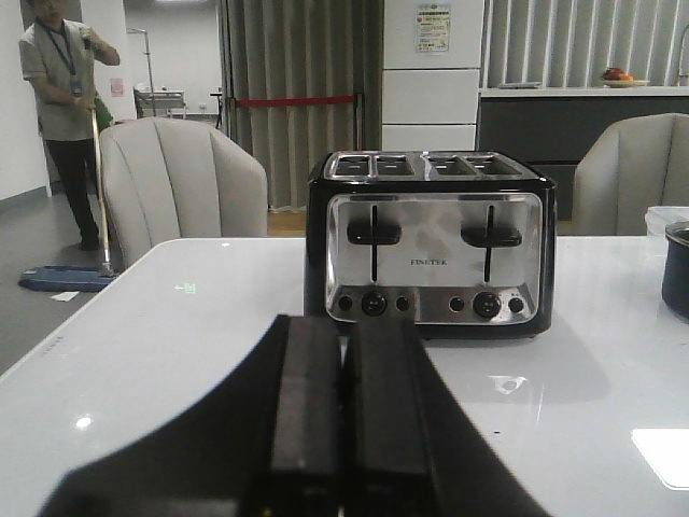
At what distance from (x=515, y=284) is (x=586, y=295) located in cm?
20.5

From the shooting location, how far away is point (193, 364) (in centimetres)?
52.9

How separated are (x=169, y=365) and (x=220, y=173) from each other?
1172 mm

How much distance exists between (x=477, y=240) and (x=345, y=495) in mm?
468

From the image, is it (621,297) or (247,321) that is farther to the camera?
(621,297)

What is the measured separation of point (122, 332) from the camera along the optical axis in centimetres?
59.8

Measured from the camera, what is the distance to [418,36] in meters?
3.325

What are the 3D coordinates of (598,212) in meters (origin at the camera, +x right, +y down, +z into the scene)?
(0.789, -0.068, 1.660)

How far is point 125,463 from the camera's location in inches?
2.47

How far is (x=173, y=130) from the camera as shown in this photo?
1.581m

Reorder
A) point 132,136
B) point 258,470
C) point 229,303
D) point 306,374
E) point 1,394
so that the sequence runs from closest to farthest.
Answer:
point 258,470 → point 306,374 → point 1,394 → point 229,303 → point 132,136

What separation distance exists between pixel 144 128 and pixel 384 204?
1.197 meters

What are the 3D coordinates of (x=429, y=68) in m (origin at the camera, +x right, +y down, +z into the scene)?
(0.532, -1.059, 3.376)

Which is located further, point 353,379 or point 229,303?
point 229,303

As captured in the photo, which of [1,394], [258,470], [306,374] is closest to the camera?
[258,470]

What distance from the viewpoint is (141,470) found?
0.062 metres

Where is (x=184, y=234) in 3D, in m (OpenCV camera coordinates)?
(-0.501, -0.001, 1.649)

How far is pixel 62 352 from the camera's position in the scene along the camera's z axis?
55.5cm

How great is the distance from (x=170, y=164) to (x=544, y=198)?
4.261ft

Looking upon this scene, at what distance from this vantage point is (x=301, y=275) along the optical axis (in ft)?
2.504

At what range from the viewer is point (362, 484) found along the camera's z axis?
7.1cm

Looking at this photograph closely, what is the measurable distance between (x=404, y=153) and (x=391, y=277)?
237 millimetres

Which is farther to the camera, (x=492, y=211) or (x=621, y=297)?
(x=621, y=297)
